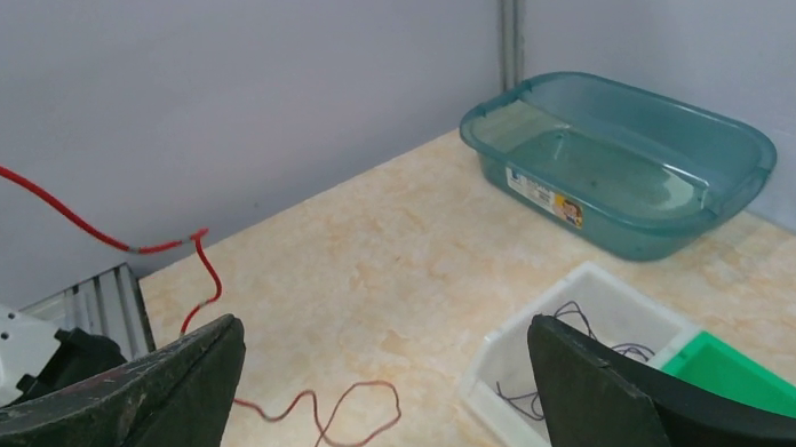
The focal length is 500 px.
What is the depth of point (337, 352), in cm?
56.1
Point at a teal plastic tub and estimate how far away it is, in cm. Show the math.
Location: (638, 168)
Edges: (466, 116), (741, 210)
Apparent span = √((741 - 466)² + (210 - 116)²) = 291 px
Physical span ≈ 37.1 cm
Distance = focal length · physical span / apparent span = 500 · 37.1 / 291 = 63.7 cm
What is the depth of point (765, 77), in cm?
56.1
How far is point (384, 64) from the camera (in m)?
0.786
